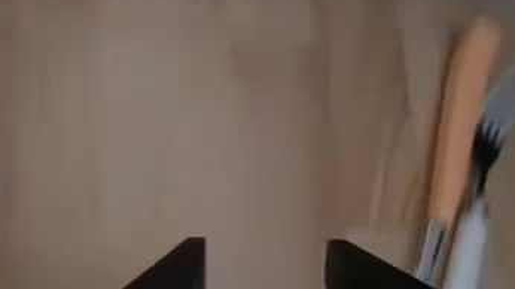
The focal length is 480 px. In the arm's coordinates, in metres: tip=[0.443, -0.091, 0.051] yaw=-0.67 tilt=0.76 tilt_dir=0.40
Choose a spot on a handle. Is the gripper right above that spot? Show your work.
Handle: pixel (462, 280)
Going straight down, the gripper lands at: (190, 286)
Error right in the image ~ 0.125 m
Error up in the image ~ 0.007 m
Image right, in the arm's axes = (cos(yaw), sin(yaw)) = (cos(-0.67), sin(-0.67)) = (0.784, -0.621)
Image up, in the arm's axes = (-sin(yaw), cos(yaw)) = (0.621, 0.784)
Move = error right * image right + error up * image up = 0.125 * (0.784, -0.621) + 0.007 * (0.621, 0.784) = (0.102, -0.072) m
Target = tip + move = (0.443, -0.091) + (0.102, -0.072) = (0.545, -0.163) m
Length of the move = sqrt(0.102**2 + (-0.072)**2) = 0.125 m
Lined up (within 0.02 m)? 0.125 >= 0.02, so no
